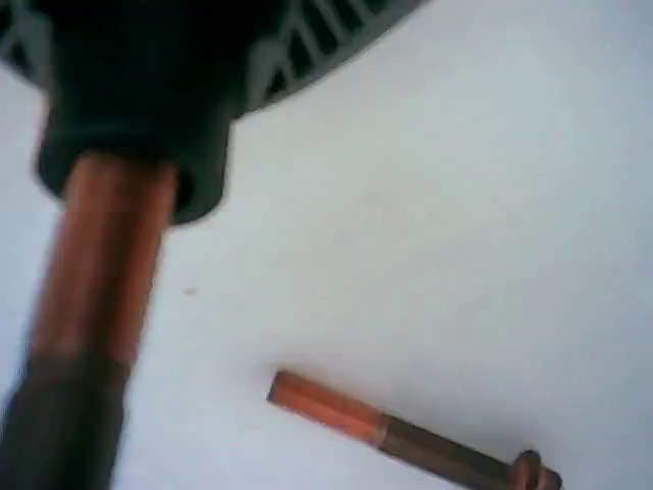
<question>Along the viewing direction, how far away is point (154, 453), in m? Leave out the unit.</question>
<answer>0.185</answer>
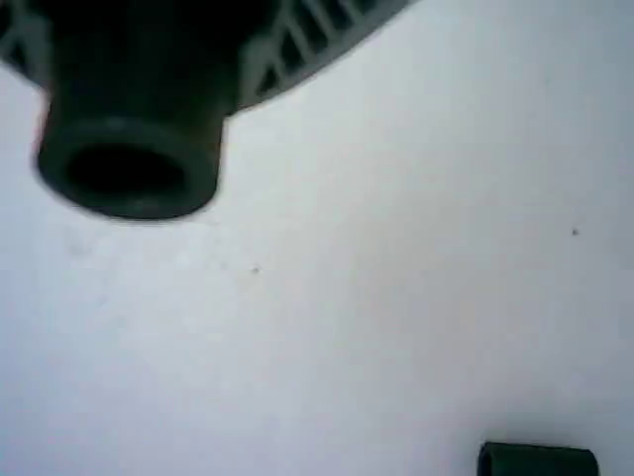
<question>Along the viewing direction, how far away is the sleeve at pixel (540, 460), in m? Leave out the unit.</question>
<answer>0.264</answer>
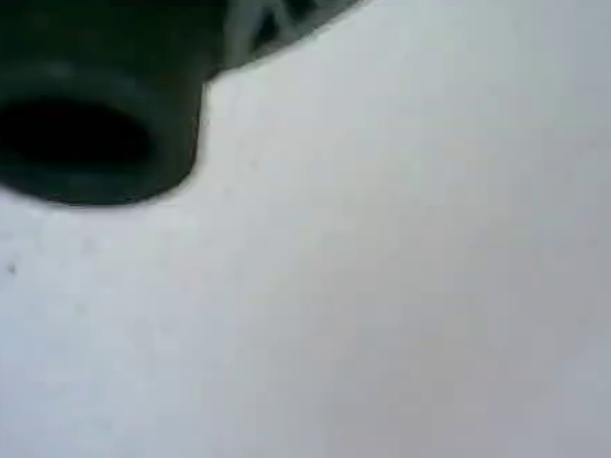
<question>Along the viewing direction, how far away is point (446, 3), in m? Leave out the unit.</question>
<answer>0.348</answer>
